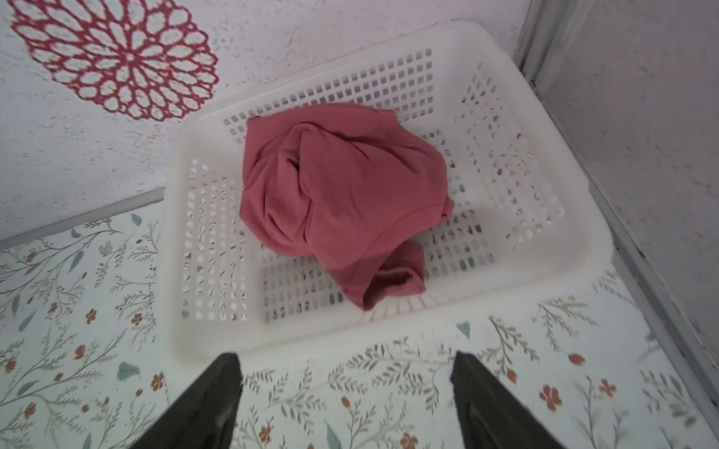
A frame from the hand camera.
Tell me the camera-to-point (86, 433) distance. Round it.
It's 33 cm away.
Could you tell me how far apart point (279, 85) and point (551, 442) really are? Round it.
Somewhere around 34 cm.
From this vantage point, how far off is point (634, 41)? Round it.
That's 27 cm.
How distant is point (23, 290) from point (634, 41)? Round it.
The distance is about 80 cm.
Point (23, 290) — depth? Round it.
It's 41 cm away.
